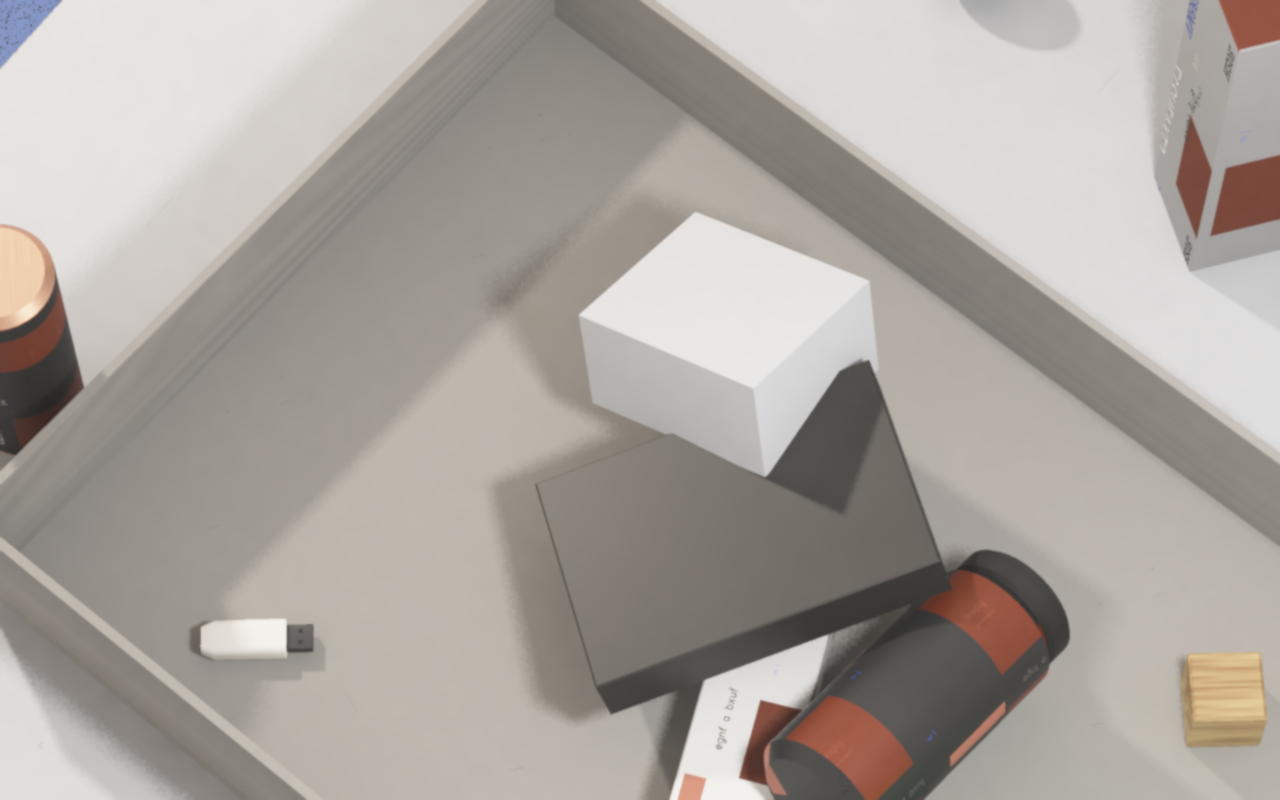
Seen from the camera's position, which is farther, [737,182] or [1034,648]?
[737,182]

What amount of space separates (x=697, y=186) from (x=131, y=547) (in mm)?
320

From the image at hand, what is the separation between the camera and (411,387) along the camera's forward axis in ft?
6.96

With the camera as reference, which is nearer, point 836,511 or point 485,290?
point 836,511

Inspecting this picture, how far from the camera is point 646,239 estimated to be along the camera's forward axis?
2156mm

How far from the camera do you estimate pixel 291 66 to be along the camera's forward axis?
2.20 meters

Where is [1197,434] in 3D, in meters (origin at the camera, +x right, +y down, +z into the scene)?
(0.251, 0.016, 2.059)

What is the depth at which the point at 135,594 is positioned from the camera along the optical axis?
207.5 cm

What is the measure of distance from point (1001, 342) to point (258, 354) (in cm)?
34.6

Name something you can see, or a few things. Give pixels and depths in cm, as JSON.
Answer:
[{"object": "cube", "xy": [1223, 699], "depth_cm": 201.6}, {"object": "jar", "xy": [924, 689], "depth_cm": 196.0}]

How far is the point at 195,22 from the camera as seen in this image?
221.3 cm

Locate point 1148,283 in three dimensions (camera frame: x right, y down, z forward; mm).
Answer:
(239, -55, 2149)

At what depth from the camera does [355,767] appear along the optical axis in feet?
6.68

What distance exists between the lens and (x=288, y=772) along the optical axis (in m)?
1.96

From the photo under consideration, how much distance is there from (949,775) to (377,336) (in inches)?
13.39

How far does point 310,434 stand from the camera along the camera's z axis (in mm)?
2111

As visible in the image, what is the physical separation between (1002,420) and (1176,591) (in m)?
0.12
